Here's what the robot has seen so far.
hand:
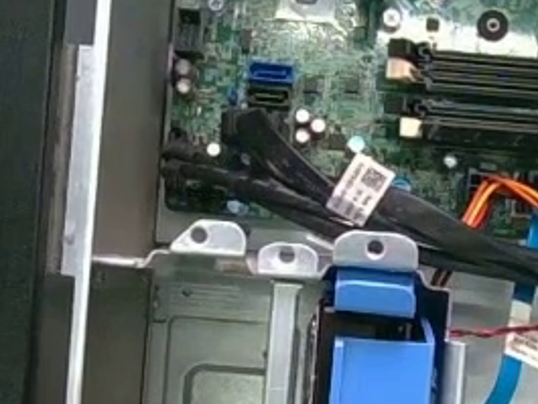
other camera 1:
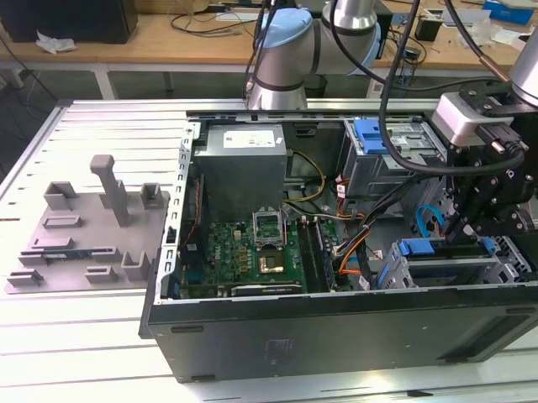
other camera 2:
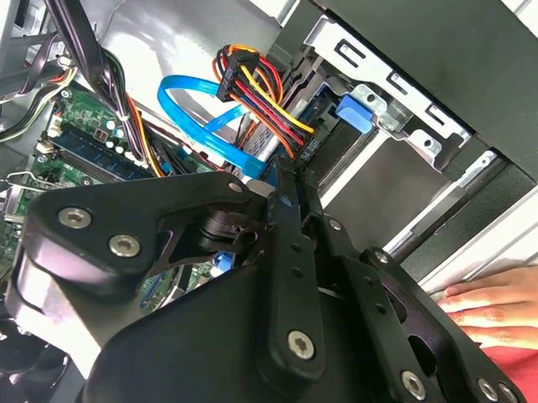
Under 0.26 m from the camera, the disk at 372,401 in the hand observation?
Yes.
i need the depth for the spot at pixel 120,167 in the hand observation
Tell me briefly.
Its depth is about 0.251 m.
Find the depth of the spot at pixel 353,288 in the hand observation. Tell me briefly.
I'd say 0.161 m.
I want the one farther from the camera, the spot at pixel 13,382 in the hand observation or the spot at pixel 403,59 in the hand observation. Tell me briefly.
My answer is the spot at pixel 403,59 in the hand observation.
